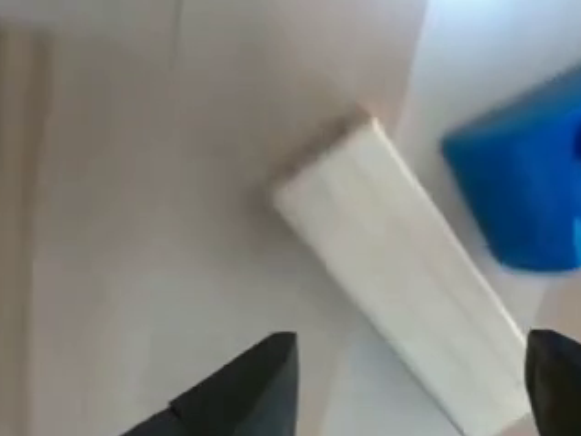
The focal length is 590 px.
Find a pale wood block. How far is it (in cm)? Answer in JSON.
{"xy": [352, 204], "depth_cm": 12.6}
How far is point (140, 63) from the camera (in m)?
0.109
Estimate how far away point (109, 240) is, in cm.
12.2
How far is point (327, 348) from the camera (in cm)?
13.9
